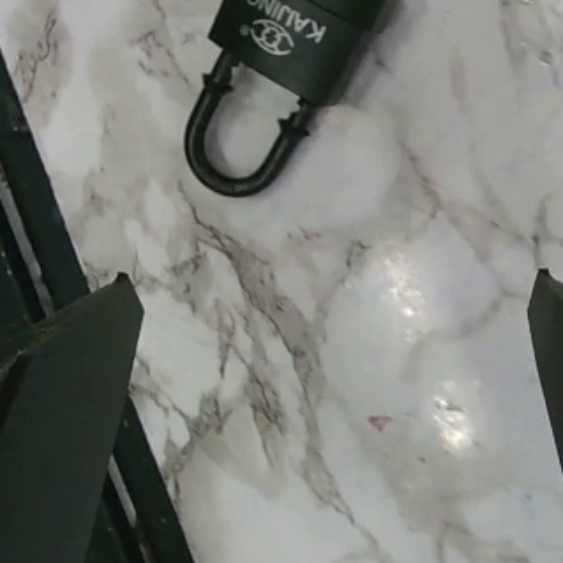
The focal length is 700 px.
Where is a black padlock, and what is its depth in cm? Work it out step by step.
Location: (302, 9)
Edges: (214, 41), (330, 102)
Apparent size = √((330 - 214)² + (102 - 41)²) = 131 px
Physical size ≈ 4.8 cm
Depth = focal length × physical size / apparent size = 700 × 4.8 / 131 = 25.6 cm
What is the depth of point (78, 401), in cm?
11.8
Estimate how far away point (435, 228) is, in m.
0.26
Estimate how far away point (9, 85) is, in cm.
30.5
